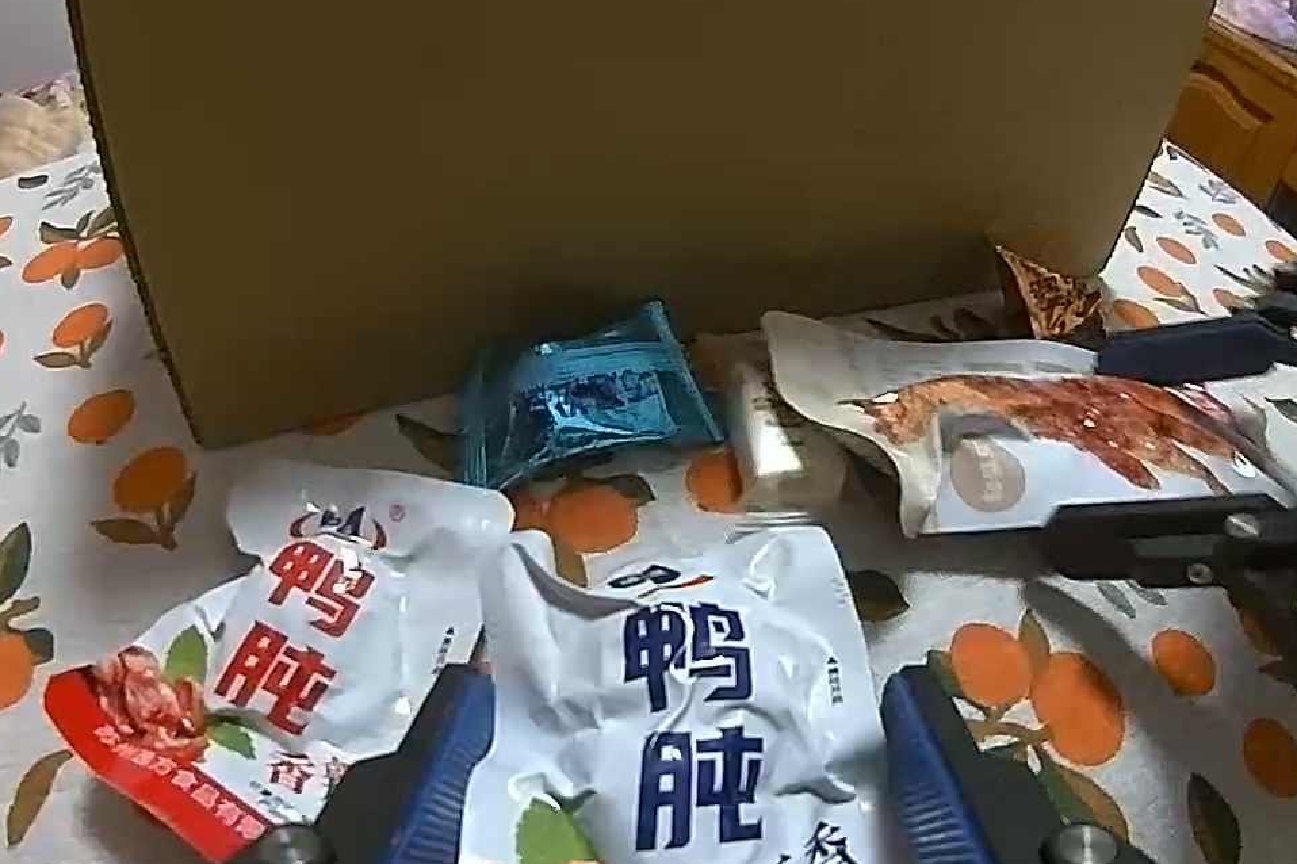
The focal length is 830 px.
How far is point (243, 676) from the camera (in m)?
0.127
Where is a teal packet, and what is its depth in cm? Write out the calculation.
Pixel: (608, 392)
Endpoints: (460, 419), (691, 370)
Apparent size = sqrt((691 - 460)**2 + (419 - 370)**2) = 236 px
Actual size ~ 5.3 cm
Distance from the camera = focal length * actual size / apparent size = 830 * 5.3 / 236 = 18.6 cm
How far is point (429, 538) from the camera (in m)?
0.152
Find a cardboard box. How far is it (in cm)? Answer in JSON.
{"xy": [420, 91], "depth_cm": 13.6}
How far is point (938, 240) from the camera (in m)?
0.230
